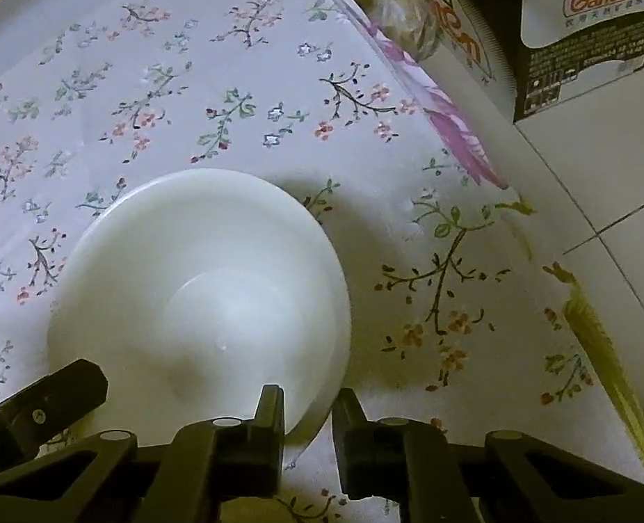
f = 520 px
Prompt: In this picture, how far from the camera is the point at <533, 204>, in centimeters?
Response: Somewhere near 53.9 cm.

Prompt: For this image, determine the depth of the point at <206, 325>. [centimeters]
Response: Around 18.2 cm.

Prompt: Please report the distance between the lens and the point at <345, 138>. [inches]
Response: Its depth is about 9.8 in.

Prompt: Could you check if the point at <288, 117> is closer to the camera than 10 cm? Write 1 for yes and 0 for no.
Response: 0

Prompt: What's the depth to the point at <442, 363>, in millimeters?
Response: Somewhere near 197 mm.

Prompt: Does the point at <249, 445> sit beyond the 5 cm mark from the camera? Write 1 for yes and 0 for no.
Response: 1

